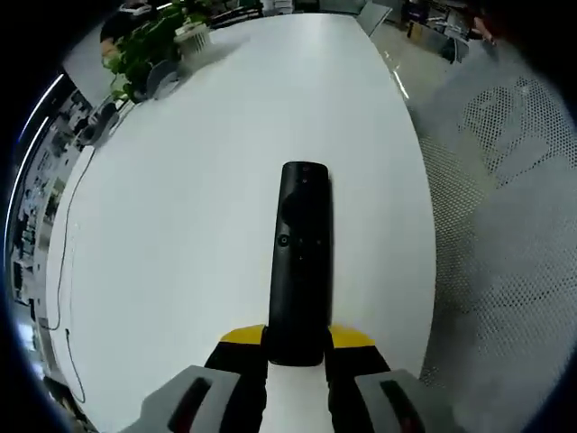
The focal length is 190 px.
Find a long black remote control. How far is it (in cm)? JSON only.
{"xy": [299, 308], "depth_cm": 10.8}
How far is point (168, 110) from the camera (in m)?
0.241
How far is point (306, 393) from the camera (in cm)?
10.8
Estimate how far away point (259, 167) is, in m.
0.171
